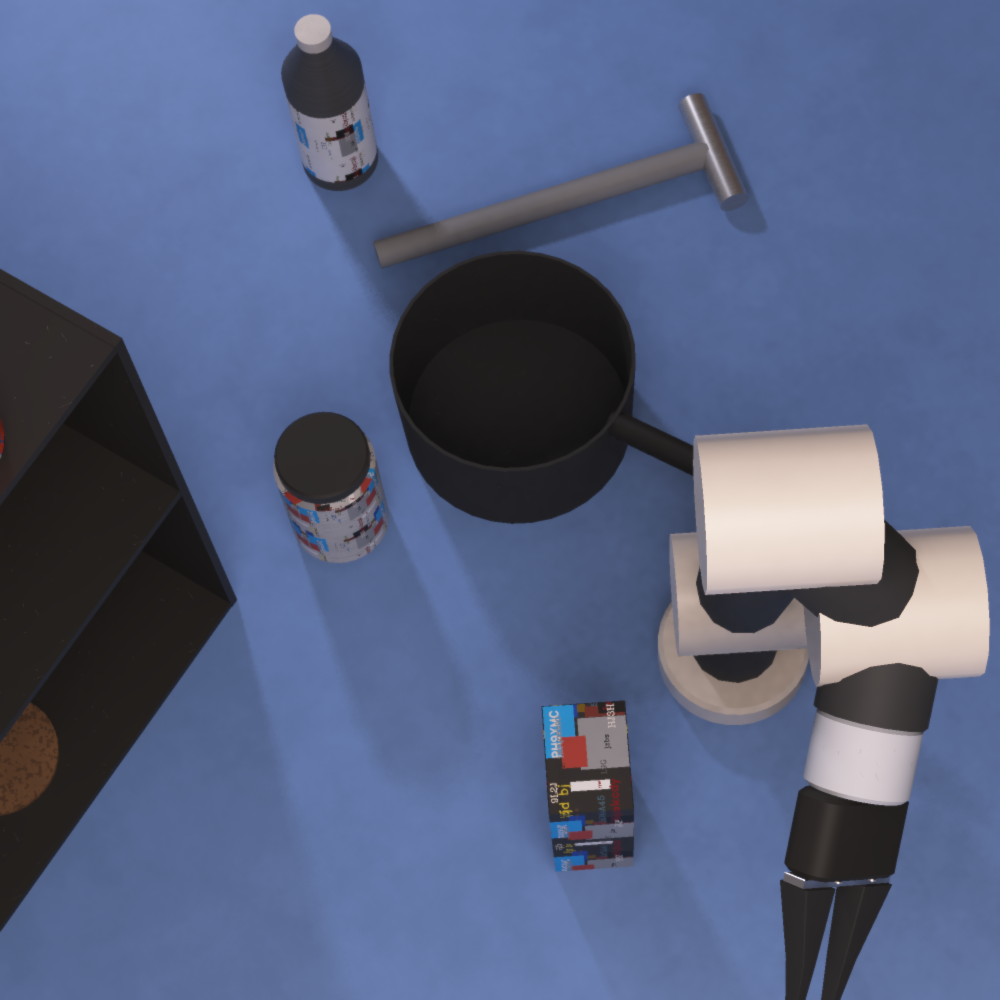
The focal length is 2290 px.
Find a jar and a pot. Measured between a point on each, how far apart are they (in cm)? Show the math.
Jar: at (331, 487), depth ≈ 179.5 cm
Pot: at (520, 387), depth ≈ 196.8 cm
Gap across the image ≈ 17.3 cm
Depth gap = 196.8 − 179.5 = 17.3 cm
Distance = √(gap across the image² + depth gap²) = √(17.3² + 17.3²) = 24.5 cm
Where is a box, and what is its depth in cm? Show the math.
Location: (589, 785)
Edges: (547, 789), (631, 783)
Span in the image = √((631 − 547)² + (789 − 783)²) = 84 px
Actual span ≈ 6.1 cm
Depth = focal length × actual span ÷ span in the image = 2290 × 6.1 ÷ 84 = 166.3 cm
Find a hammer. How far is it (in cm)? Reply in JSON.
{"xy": [585, 191], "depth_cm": 201.9}
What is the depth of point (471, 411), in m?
1.96
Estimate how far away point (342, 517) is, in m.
1.83
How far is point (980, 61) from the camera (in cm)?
207.9
